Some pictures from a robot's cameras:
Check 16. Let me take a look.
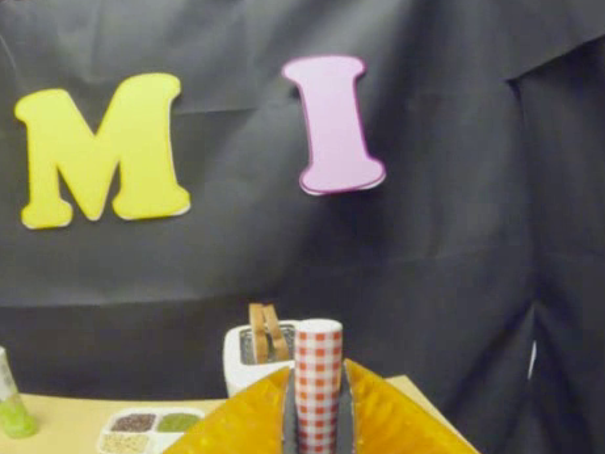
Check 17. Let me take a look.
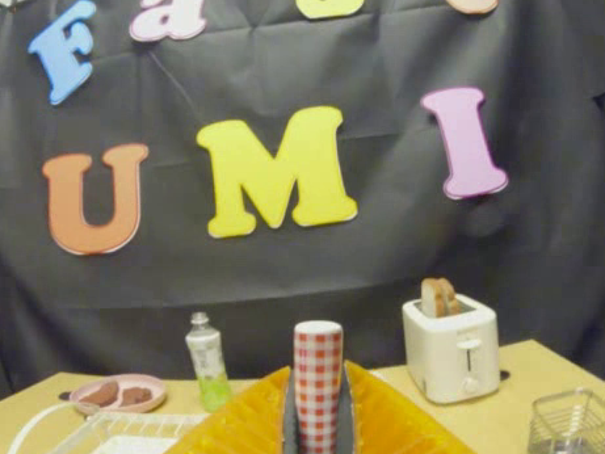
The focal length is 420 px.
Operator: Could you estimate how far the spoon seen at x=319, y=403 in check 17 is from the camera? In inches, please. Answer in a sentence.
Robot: I'd estimate 4.7 inches.
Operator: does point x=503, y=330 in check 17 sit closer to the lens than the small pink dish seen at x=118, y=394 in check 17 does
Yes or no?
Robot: No.
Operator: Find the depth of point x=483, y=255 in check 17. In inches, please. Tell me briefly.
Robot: About 38.9 inches from the camera.
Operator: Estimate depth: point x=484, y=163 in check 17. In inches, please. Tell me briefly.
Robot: Maybe 38.7 inches.
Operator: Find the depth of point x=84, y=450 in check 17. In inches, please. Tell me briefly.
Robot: 19.5 inches from the camera.
